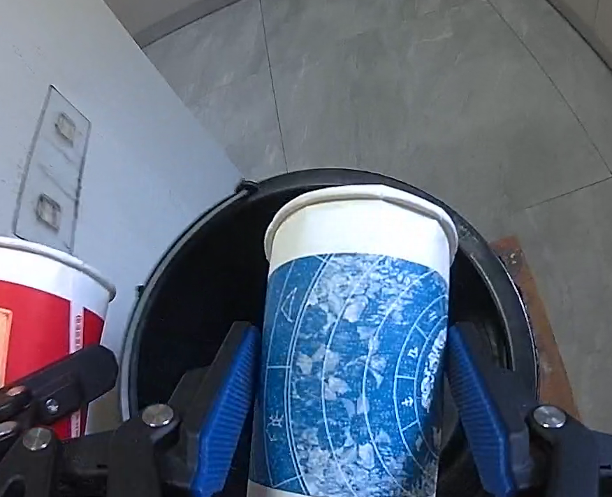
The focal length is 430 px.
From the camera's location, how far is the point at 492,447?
7.1 cm

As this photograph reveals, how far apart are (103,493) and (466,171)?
1021mm

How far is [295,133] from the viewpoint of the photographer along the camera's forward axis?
47.04 inches

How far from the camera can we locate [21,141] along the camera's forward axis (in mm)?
334

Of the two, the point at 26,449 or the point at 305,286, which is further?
the point at 305,286

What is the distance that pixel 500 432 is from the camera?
0.229 feet

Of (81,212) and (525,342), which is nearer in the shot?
(525,342)

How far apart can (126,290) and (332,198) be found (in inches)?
15.49

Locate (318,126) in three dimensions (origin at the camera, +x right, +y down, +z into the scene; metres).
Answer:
(0.033, -0.344, 1.177)

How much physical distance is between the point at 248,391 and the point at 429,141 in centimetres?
103.2

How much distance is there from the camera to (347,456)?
90 millimetres

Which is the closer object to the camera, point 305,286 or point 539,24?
point 305,286

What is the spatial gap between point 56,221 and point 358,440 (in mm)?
379

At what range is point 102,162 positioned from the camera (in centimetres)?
46.0

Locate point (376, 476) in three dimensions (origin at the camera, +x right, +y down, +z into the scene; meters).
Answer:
(0.015, 0.053, 0.088)

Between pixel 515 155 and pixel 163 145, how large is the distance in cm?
79.6

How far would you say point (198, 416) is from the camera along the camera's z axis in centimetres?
8.0

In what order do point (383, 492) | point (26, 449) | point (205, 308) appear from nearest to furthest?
point (26, 449) < point (383, 492) < point (205, 308)

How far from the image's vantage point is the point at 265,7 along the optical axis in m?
1.535

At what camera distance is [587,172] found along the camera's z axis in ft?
2.795

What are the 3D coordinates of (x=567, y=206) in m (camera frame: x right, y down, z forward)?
(0.593, -0.089, 0.843)

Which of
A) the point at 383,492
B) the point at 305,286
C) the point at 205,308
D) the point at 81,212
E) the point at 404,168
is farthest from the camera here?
the point at 404,168
